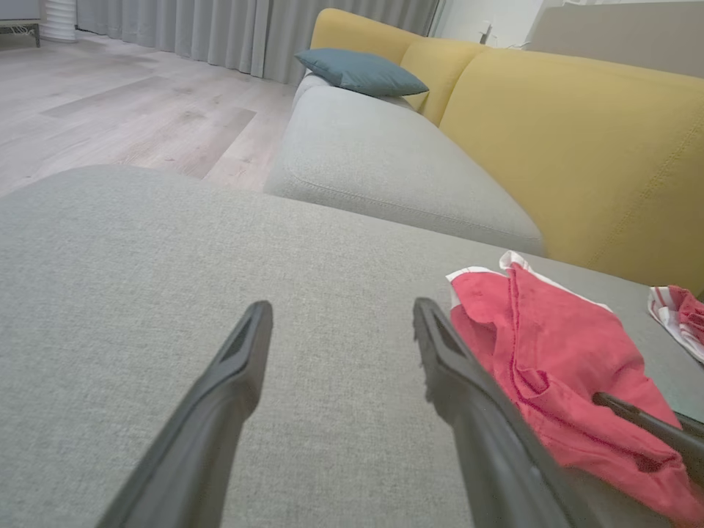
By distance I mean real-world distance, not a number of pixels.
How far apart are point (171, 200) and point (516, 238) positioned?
0.60m

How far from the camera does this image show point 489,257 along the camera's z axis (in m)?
0.45

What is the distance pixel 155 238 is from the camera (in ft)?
0.98

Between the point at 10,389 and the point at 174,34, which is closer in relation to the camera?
the point at 10,389

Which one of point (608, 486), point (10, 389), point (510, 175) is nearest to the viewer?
point (10, 389)

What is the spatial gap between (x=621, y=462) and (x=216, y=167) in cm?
145.2

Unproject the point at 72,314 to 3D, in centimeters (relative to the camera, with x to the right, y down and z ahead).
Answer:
(-17.3, 3.1, 21.2)

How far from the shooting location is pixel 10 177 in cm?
94.6

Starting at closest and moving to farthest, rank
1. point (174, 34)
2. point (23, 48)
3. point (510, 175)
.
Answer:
point (510, 175), point (23, 48), point (174, 34)

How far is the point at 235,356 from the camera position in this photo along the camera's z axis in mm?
80

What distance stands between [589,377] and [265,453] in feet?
0.70

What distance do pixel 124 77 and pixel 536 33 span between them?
2.26 meters

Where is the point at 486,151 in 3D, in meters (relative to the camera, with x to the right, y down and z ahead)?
(0.416, -0.349, 1.136)

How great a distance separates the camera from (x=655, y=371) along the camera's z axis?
1.064 feet

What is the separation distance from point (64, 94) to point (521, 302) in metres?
2.14

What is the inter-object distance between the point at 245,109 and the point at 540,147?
6.152 ft

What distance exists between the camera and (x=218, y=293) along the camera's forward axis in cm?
25.8

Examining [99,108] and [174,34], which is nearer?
[99,108]

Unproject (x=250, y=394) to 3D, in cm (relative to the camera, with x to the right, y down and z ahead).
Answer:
(-2.3, 2.9, 7.8)

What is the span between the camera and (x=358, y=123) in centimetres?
94.8

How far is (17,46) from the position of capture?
2.10 metres

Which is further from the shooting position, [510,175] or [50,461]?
[510,175]

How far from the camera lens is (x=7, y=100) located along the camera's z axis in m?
1.38
